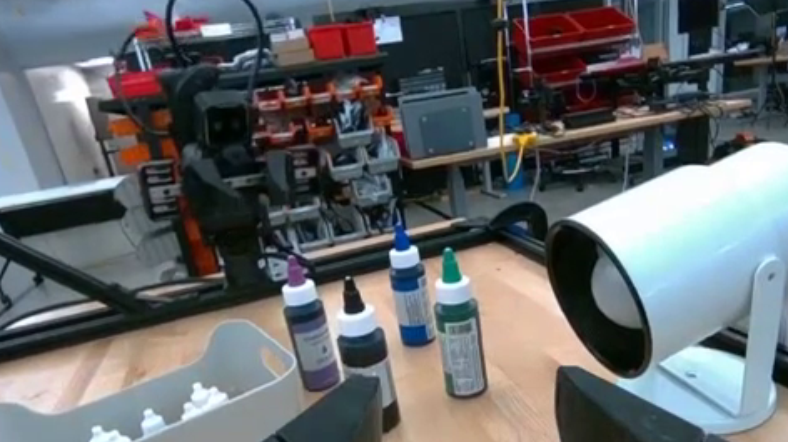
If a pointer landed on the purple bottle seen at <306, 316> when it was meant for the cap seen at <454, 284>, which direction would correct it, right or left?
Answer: Right.
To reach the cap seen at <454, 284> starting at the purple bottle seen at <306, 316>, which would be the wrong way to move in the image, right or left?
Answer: Left.
